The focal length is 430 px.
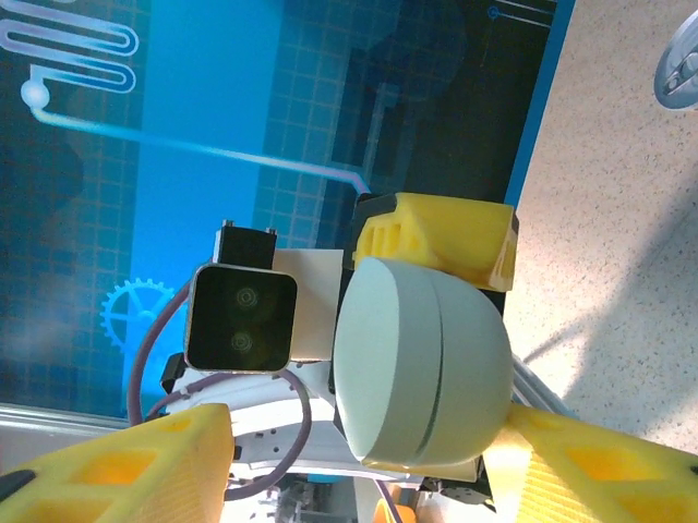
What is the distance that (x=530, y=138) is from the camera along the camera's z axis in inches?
26.47

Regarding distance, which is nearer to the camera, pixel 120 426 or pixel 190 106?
pixel 190 106

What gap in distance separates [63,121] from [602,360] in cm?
80.4

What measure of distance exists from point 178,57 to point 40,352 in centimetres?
56.5

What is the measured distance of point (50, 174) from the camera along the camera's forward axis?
67.7cm

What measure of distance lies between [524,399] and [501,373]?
52.9 cm

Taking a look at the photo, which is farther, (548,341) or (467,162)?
(467,162)

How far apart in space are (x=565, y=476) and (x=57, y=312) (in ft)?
2.842

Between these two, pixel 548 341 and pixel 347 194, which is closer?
pixel 548 341

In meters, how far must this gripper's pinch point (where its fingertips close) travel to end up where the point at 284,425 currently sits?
0.285

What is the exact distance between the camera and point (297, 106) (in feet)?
2.217

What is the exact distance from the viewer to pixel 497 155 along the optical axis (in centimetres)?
71.5

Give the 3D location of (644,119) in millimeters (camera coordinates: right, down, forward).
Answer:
(294, -147, 423)

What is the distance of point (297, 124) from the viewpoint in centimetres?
68.2

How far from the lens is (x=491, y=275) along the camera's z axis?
0.354ft

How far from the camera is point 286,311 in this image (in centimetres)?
17.2

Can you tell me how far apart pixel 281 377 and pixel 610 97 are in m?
0.471

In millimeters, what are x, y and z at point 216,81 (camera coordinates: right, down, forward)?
(-208, -287, 659)

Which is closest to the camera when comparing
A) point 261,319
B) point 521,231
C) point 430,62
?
point 261,319

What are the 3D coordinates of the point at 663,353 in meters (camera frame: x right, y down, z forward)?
(0.262, 0.073, 0.353)

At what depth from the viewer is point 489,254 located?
10.6cm

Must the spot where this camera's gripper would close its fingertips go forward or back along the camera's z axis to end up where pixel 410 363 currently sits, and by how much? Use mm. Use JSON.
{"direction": "back", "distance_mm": 21}

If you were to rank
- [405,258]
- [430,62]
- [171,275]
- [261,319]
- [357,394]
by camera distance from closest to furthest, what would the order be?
[357,394] < [405,258] < [261,319] < [430,62] < [171,275]

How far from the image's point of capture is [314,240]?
72.8cm

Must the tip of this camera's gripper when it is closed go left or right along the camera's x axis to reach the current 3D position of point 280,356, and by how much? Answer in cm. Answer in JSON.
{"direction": "left", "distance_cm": 3.0}

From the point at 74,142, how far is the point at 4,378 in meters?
0.452

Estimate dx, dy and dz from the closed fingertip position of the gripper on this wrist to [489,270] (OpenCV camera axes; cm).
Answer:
(3.3, -3.3, 1.3)
